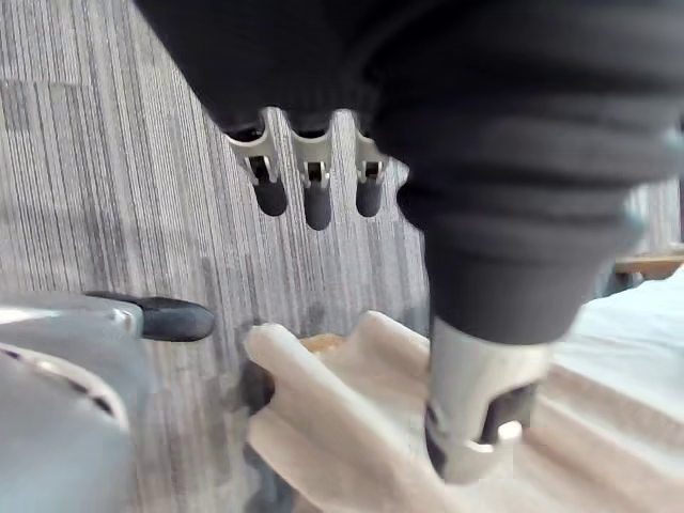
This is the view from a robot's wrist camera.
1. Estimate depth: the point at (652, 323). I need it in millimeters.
Close to 468 mm.
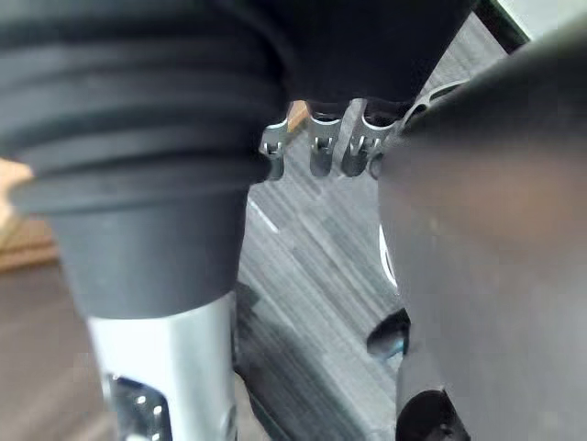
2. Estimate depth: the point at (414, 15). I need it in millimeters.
Close to 69 mm.
